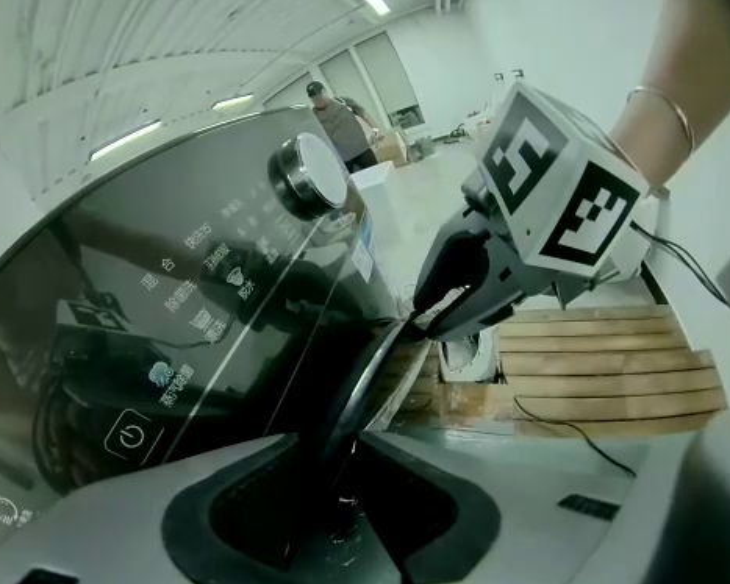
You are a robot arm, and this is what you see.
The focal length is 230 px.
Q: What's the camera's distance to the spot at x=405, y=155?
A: 4.27 m
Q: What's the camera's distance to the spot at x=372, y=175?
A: 2.31 m
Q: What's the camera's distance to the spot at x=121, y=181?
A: 0.06 m
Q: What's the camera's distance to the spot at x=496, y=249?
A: 0.17 m
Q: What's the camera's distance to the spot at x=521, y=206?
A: 0.11 m
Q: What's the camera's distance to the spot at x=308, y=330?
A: 0.14 m
